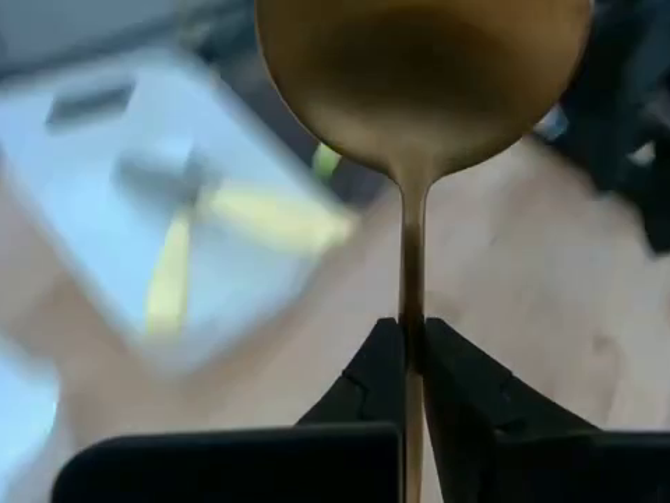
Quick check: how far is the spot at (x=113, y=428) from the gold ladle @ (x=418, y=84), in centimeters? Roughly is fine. around 26cm
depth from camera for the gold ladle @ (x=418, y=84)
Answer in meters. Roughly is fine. around 0.10m
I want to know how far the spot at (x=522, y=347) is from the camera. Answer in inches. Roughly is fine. around 14in
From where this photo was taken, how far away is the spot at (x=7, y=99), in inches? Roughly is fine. around 11in
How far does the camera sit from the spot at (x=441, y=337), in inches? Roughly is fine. around 4in
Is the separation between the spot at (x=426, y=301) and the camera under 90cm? yes
